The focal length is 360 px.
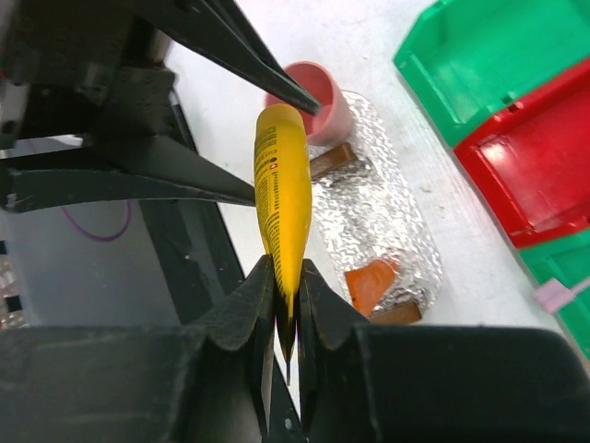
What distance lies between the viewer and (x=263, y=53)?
18.0cm

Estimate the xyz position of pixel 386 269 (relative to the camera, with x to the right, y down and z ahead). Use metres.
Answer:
(0.094, 0.049, 0.362)

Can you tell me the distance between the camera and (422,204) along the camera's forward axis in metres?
0.417

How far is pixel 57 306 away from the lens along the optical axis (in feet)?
2.232

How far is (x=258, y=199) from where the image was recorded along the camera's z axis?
0.154 m

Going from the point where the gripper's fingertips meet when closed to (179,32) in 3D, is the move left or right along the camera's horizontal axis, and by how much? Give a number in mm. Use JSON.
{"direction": "left", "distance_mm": 41}

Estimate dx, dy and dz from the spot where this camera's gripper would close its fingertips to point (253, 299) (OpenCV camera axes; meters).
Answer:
(-0.007, 0.002, -0.053)

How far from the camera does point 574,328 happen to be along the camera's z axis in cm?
33.0

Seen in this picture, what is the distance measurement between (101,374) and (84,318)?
73.5 cm

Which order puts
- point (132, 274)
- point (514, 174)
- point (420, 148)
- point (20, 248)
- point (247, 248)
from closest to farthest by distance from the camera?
point (514, 174) < point (420, 148) < point (247, 248) < point (132, 274) < point (20, 248)

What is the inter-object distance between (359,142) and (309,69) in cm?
11.6

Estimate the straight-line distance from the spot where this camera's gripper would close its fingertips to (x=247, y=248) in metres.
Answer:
0.369

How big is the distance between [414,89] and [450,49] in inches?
2.57

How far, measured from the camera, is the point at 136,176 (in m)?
0.169

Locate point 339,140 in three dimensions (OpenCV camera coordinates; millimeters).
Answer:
(55, -94, 429)

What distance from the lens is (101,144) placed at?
17.2 cm

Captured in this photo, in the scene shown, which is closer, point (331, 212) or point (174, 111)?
point (331, 212)

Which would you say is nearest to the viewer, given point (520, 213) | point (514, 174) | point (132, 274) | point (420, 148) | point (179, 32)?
point (179, 32)

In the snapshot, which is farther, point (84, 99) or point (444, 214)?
point (444, 214)

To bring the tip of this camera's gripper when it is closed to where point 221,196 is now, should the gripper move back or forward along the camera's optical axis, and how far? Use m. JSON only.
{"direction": "forward", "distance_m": 0.045}

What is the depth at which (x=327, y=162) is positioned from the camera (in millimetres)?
379

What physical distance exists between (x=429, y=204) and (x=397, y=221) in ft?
0.132

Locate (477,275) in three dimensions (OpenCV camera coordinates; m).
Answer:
(0.202, 0.060, 0.394)

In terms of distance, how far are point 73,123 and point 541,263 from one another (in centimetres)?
38.3

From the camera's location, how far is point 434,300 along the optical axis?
0.412 m

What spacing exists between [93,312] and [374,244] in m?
0.514

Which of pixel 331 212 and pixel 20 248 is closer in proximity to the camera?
pixel 331 212
